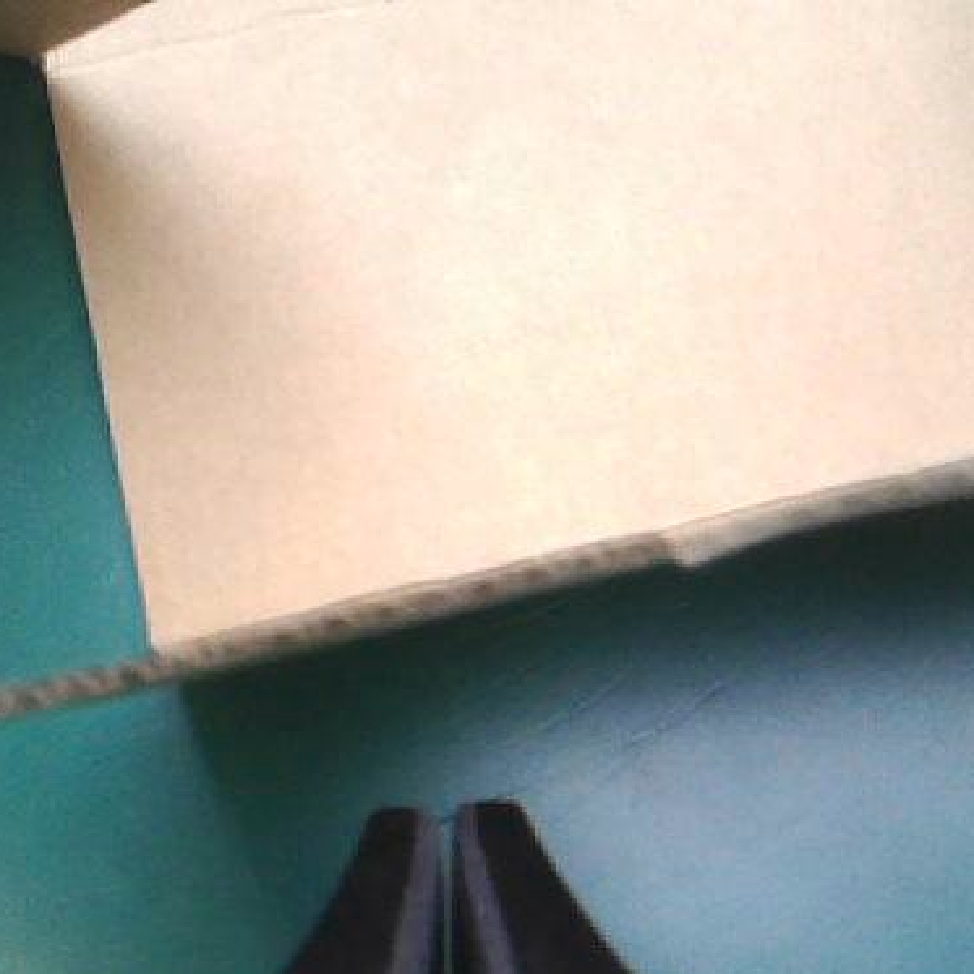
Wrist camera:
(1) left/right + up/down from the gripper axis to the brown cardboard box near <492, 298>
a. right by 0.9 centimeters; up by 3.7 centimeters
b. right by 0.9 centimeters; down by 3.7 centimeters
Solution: a.
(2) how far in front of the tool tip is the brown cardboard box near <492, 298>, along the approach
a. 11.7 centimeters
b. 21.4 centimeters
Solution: a.
